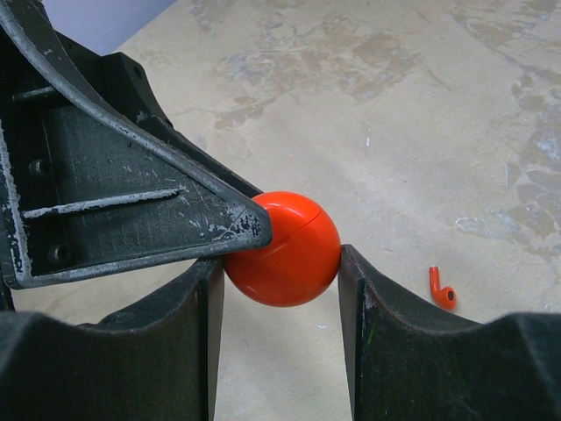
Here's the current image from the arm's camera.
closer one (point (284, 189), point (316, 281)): point (316, 281)
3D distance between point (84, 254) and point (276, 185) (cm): 21.6
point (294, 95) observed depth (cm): 36.8
